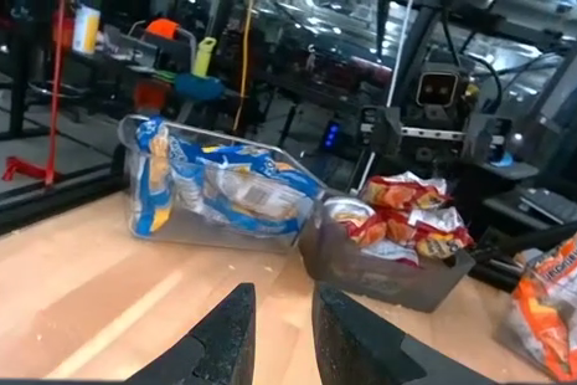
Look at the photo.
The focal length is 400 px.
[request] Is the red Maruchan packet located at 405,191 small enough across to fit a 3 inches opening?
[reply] Yes.
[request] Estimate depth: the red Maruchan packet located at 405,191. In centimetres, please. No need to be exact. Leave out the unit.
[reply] 48
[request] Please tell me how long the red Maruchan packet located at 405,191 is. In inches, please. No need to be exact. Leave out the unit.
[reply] 4
